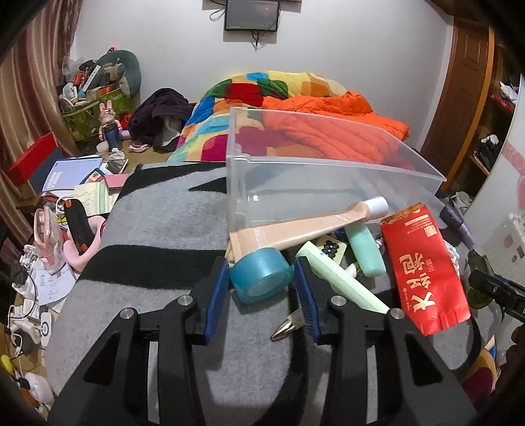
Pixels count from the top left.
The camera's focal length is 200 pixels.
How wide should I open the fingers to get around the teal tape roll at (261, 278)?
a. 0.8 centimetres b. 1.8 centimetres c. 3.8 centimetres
c
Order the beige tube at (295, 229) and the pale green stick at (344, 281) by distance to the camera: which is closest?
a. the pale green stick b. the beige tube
a
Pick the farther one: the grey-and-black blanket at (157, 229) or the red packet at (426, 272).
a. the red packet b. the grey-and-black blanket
b
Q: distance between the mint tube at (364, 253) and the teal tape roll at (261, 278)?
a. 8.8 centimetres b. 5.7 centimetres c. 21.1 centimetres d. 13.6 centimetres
a
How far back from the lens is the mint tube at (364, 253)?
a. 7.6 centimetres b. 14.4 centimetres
b
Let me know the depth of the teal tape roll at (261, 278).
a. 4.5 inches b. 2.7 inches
a
